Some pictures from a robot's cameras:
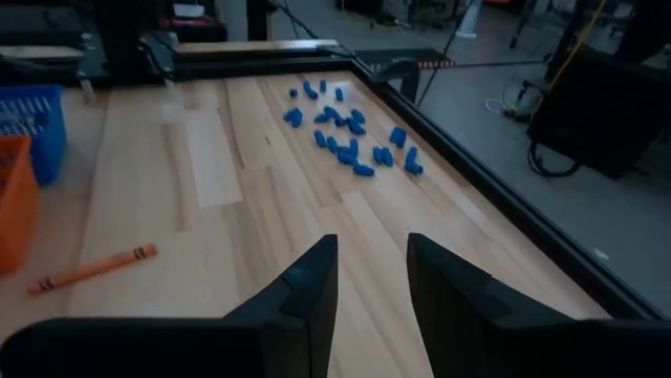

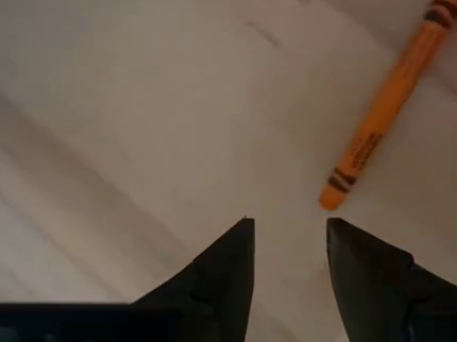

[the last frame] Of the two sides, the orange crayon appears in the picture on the right.
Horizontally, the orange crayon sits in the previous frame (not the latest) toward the left.
